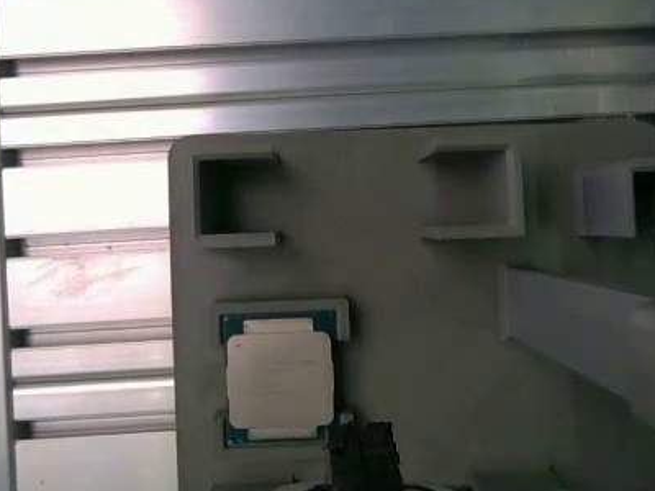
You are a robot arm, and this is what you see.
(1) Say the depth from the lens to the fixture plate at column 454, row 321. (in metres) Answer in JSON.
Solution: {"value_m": 0.285}
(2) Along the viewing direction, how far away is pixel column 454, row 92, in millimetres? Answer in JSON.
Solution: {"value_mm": 288}
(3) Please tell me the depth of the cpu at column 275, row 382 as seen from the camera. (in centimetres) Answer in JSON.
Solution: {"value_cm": 26.8}
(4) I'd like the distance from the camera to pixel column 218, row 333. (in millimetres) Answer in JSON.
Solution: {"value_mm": 269}
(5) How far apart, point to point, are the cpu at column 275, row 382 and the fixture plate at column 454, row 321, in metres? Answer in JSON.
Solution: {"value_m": 0.081}
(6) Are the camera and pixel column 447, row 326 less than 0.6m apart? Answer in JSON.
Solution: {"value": true}
